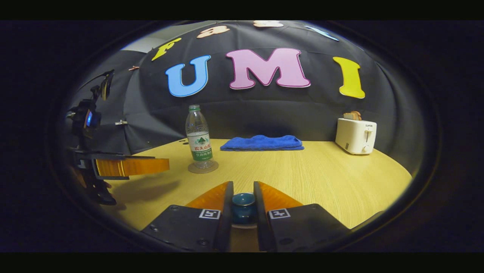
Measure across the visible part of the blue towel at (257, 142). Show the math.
Physical span ≈ 35.8 cm
Endpoints: (226, 142), (301, 142)
Span in the image = 301 - 226 = 75 px
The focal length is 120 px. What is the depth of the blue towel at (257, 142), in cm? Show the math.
Distance from the camera = focal length · physical span / span in the image = 120 · 35.8 / 75 = 57.3 cm
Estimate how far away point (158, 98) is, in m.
0.69
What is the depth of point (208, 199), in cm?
9.5
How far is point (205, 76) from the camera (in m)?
0.56
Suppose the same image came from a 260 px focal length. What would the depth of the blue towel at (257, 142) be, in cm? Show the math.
Distance from the camera = focal length · physical span / span in the image = 260 · 35.8 / 75 = 124.1 cm
